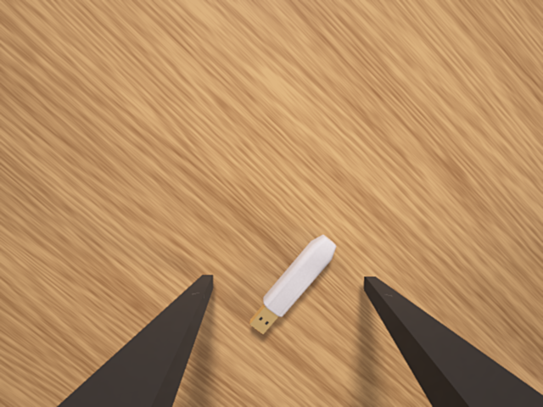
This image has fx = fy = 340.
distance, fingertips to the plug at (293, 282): 0.5cm.
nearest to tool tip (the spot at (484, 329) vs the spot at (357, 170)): The spot at (357, 170).
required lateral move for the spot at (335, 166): Right.
